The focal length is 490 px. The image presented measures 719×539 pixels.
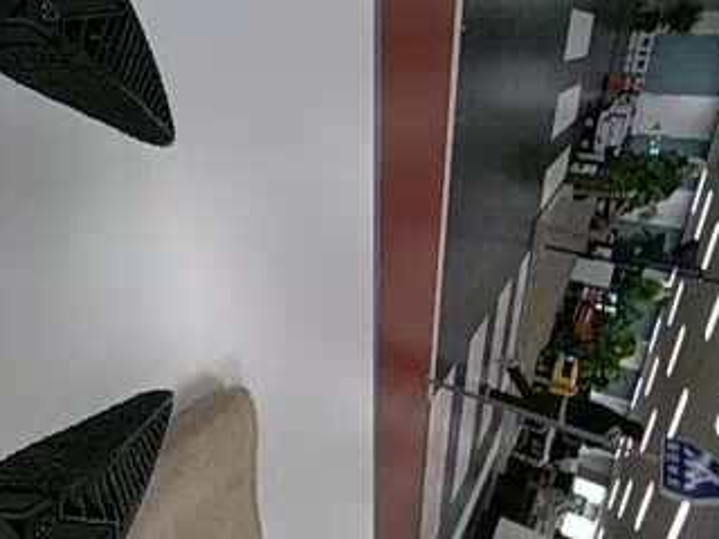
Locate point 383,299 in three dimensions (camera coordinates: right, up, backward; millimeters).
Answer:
(127, -161, -2603)

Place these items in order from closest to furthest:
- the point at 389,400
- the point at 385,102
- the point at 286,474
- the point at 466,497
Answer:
the point at 286,474 < the point at 385,102 < the point at 389,400 < the point at 466,497

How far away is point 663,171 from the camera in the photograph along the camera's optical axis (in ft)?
27.21

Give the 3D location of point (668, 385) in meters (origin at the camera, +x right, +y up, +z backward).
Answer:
(6.358, -2.381, -9.851)

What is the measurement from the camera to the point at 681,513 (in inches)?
254.58

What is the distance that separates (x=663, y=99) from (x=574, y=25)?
8668 millimetres

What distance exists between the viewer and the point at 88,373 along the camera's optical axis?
280 millimetres

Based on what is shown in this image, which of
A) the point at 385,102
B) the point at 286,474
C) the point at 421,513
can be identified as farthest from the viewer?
the point at 421,513

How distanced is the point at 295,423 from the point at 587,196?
9.01 m

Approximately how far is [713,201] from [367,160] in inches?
487.61

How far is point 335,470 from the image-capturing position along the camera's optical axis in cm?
56.8

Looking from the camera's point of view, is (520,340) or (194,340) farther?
(520,340)

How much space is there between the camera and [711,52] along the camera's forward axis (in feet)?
38.64

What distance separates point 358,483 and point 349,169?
41.8cm

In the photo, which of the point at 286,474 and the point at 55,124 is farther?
the point at 286,474

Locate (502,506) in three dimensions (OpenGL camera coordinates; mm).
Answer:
(2542, -4223, -8598)

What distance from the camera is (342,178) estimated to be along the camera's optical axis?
44.2 centimetres

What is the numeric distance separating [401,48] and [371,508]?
6.570 ft

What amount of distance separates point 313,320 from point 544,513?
10155mm

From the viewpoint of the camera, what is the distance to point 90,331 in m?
0.28

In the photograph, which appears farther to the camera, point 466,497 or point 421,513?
point 466,497

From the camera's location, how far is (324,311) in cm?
46.7

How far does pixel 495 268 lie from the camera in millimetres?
4984
